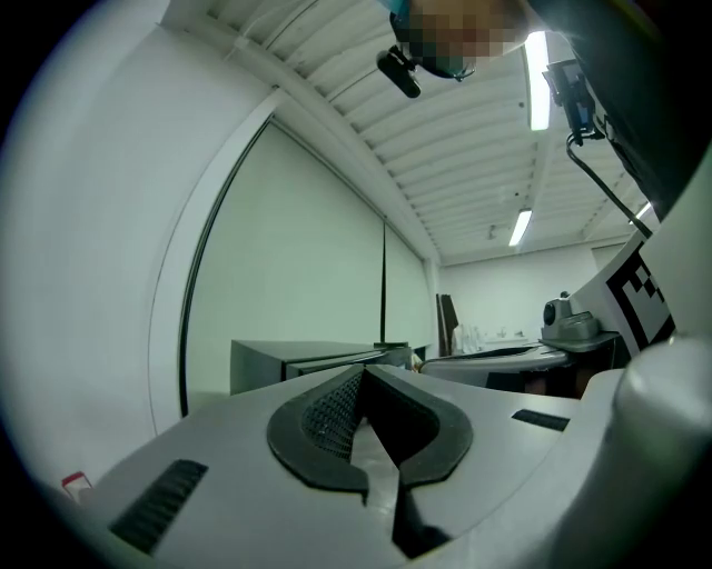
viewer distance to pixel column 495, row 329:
295.8 centimetres
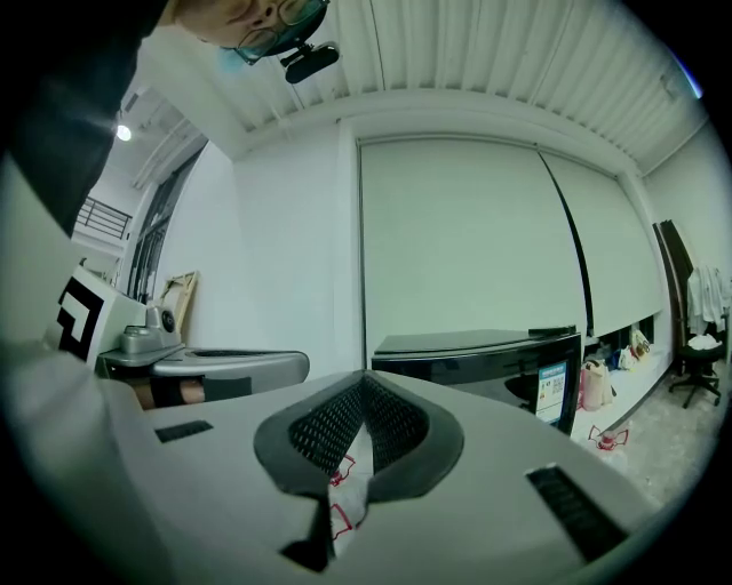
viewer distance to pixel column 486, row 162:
103.0 centimetres
